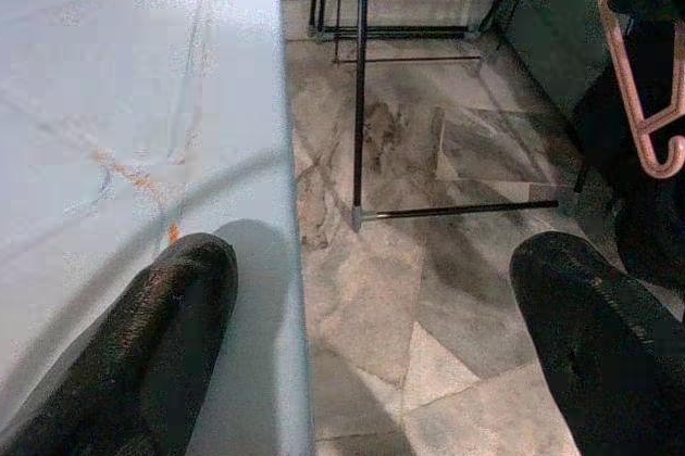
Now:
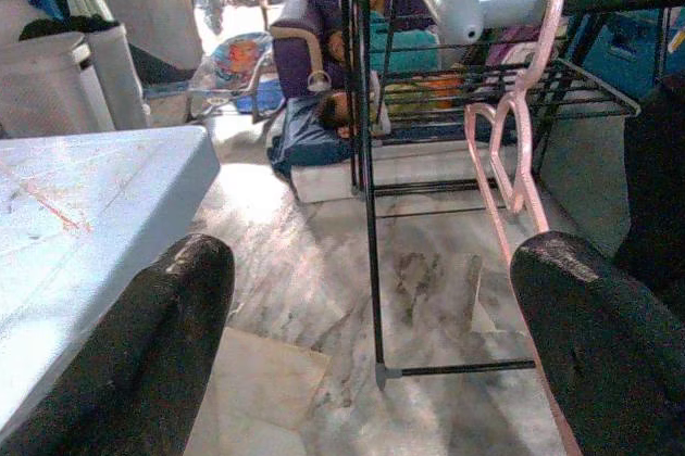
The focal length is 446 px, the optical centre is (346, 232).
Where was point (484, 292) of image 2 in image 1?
[447, 143]
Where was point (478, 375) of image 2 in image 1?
[444, 217]
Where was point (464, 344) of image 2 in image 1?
[430, 191]
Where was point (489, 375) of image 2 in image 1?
[454, 217]
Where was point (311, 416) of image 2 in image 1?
hidden
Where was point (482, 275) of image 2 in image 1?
[444, 126]
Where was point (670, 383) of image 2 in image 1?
on the gripper
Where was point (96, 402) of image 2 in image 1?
on the gripper
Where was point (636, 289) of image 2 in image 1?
on the gripper
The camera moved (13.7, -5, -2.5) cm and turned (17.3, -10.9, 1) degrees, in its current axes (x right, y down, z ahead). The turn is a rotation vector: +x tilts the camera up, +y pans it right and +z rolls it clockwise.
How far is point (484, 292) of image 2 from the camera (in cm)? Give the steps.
Match in image 1: (447, 143)
Lens distortion: small
Corrected for the turn = (447, 143) rotated by (-17.3, 10.9, -1) degrees = (539, 275)
Disparity in x = 539 - 484 = 55 px
Pixels from centre = 539 - 346 = 193 px
Depth = (focal length * move right - pixels from centre * move ahead) / disparity = (446 * 13.7 - 193 * (-2.5)) / 55 = (6110.2 - (-482.5)) / 55 = 6592.7 / 55 = 119.9 cm
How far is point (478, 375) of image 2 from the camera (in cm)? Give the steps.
Match in image 1: (444, 217)
Lens distortion: small
Corrected for the turn = (444, 217) rotated by (-17.3, 10.9, -1) degrees = (545, 356)
Disparity in x = 545 - 478 = 67 px
Pixels from centre = 545 - 346 = 199 px
Depth = (focal length * move right - pixels from centre * move ahead) / disparity = (446 * 13.7 - 199 * (-2.5)) / 67 = (6110.2 - (-497.5)) / 67 = 6607.7 / 67 = 98.6 cm
